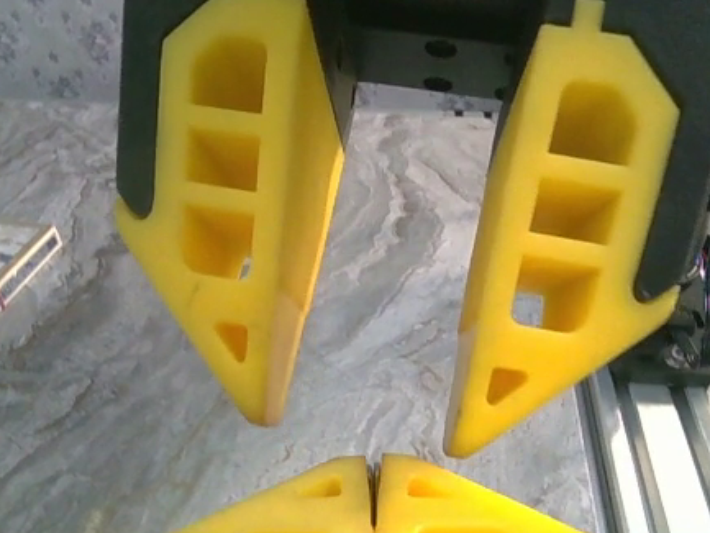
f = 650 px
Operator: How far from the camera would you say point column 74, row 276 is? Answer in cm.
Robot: 43.8
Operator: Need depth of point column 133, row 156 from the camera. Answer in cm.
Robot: 9.1
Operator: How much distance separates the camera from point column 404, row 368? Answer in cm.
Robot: 36.6
